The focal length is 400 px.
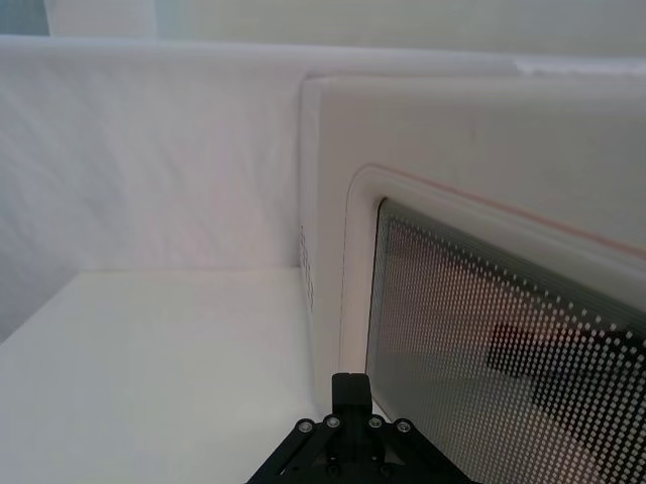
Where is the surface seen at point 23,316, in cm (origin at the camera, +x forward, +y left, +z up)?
(55.3, 42.4, -10.4)

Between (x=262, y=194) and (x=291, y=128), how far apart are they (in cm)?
9.4

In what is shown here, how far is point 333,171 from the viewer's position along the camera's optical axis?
0.23m

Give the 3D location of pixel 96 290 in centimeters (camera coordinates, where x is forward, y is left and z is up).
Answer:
(49.2, 28.6, -6.1)

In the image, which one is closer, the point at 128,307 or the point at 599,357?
the point at 599,357

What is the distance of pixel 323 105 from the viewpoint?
23.5 cm

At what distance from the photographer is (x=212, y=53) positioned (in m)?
0.46

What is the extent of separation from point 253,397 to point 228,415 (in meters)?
0.03

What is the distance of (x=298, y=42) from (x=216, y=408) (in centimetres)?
48.9

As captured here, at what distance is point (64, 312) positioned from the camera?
1.455 ft

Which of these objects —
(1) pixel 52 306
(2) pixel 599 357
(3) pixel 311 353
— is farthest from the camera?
(1) pixel 52 306

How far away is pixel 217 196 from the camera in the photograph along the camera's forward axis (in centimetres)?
52.8

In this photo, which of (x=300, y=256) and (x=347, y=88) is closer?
(x=347, y=88)

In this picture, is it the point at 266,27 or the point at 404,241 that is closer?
the point at 404,241

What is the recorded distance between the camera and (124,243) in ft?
1.76

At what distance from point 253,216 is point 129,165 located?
0.546 feet

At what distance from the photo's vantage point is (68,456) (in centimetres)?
27.4

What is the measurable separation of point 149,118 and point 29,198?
0.19 m

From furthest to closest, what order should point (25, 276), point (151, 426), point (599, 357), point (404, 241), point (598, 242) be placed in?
point (25, 276), point (151, 426), point (404, 241), point (599, 357), point (598, 242)

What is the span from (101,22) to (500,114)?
581 mm

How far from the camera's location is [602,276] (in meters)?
0.10

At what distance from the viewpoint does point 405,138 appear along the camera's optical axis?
0.17 m

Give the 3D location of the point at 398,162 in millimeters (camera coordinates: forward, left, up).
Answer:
(173, -31, 34)
